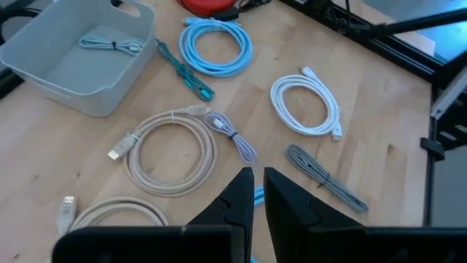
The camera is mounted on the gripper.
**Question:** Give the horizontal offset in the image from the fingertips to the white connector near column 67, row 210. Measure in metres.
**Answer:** Estimate: 0.238 metres left.

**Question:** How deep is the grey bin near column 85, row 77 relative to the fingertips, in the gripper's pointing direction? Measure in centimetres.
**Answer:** Roughly 31.3 centimetres ahead of the tips.

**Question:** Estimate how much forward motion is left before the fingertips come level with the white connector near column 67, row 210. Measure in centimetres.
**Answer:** 16.5 centimetres along the approach axis.

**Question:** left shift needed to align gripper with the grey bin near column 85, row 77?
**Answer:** yes

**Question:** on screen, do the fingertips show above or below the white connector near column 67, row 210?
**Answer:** The fingertips appear above the white connector near column 67, row 210 in the photo.

